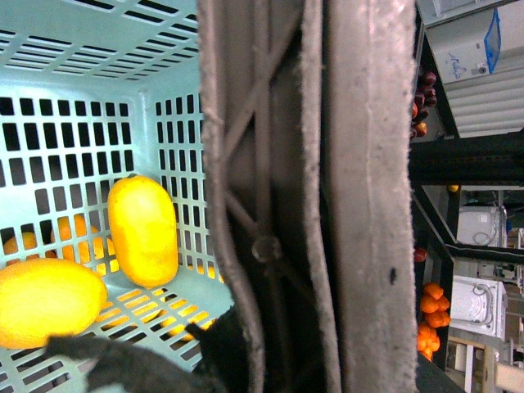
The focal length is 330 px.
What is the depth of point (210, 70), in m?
0.076
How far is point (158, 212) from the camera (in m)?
0.306
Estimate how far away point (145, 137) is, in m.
0.324
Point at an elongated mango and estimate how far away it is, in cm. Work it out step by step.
Position in the image: (142, 232)
Edge pixels: (136, 176), (152, 287)
Size in pixels = sqrt((152 - 136)**2 + (287 - 176)**2) = 112 px
Physical size ~ 10.7 cm
Depth = focal length * physical size / size in pixels = 330 * 10.7 / 112 = 31.5 cm
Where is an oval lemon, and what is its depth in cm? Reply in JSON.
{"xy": [45, 300], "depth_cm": 23.3}
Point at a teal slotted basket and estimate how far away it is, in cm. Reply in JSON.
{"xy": [98, 49], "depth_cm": 21.5}
